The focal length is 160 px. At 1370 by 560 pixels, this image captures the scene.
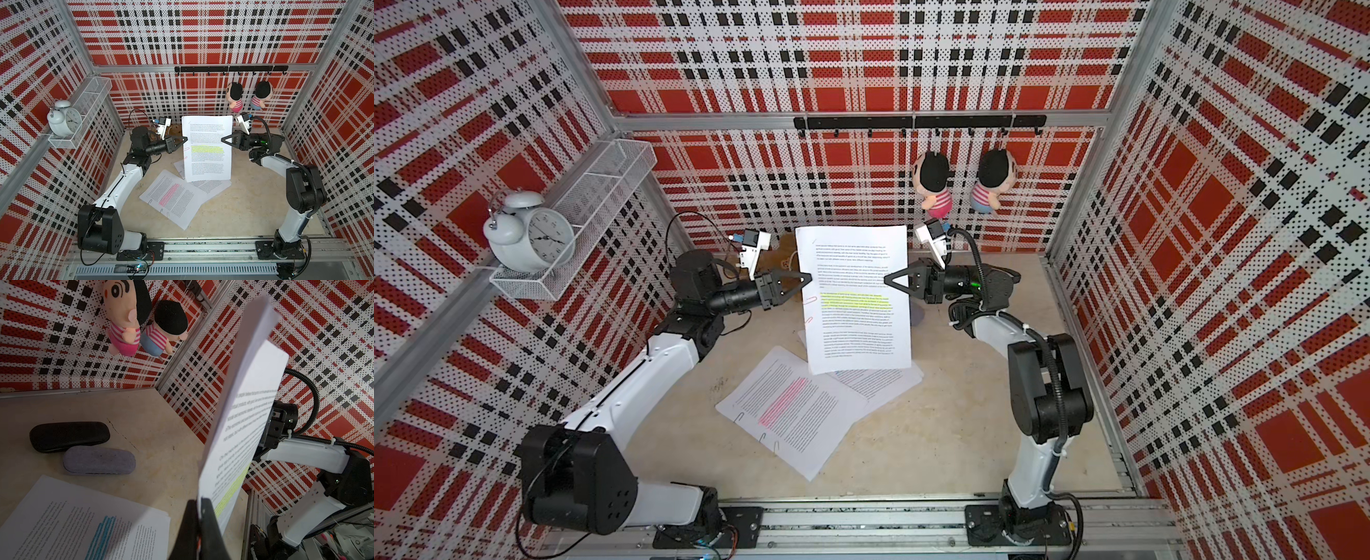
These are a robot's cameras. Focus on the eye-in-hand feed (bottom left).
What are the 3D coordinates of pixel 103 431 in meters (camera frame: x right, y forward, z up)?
(-0.231, 0.458, -0.030)

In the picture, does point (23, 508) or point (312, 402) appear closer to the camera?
point (23, 508)

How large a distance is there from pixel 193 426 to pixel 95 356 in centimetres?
55.0

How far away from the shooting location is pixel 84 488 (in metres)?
0.37

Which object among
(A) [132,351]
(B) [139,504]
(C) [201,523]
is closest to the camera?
(C) [201,523]

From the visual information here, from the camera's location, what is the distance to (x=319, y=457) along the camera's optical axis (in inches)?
13.45

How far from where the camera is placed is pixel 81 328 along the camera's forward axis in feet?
1.44

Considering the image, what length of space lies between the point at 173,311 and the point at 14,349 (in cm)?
39.7

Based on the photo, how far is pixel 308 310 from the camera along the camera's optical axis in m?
0.57

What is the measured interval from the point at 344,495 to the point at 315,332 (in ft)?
1.83

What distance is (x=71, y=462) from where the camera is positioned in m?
0.36

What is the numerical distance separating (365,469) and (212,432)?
1.452 feet

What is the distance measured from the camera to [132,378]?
735 mm

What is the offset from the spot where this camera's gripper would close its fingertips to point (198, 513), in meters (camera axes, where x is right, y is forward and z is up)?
(-0.001, -0.018, 0.007)

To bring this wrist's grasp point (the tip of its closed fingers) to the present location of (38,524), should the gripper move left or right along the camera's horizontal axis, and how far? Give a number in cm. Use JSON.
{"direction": "left", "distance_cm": 26.3}

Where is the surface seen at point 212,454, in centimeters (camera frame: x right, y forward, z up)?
(1.3, 7.7, -1.6)

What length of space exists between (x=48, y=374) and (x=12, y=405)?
0.425 ft

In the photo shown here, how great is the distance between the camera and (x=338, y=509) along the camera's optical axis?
14.03 inches

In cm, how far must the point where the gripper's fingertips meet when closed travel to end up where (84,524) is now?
34.4

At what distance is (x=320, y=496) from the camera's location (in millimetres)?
372

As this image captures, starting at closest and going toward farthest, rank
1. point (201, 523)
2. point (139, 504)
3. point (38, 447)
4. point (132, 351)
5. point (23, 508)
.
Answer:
point (201, 523) → point (23, 508) → point (38, 447) → point (139, 504) → point (132, 351)

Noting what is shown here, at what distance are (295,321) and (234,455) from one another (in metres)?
0.74

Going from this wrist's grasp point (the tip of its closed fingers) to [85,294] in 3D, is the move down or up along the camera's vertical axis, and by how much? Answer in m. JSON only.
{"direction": "up", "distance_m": 0.325}

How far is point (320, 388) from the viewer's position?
604 millimetres

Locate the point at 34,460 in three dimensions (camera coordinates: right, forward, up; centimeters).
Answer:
(-31.2, 34.8, -7.9)

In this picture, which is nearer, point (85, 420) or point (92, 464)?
point (92, 464)
